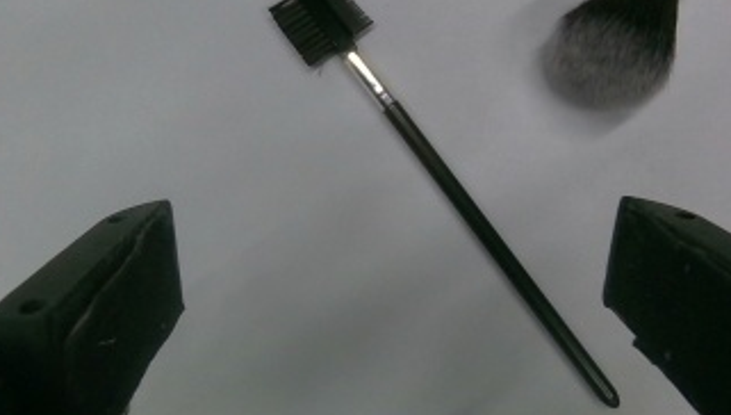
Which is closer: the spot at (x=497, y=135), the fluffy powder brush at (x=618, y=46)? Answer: The fluffy powder brush at (x=618, y=46)
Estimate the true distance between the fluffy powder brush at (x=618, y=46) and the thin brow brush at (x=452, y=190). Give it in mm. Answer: 61 mm
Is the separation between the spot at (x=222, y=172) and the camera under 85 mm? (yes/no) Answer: No
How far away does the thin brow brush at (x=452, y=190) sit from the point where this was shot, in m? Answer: 0.156 m
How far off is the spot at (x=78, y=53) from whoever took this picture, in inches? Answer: 5.9 in
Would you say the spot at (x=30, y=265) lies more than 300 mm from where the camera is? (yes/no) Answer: No
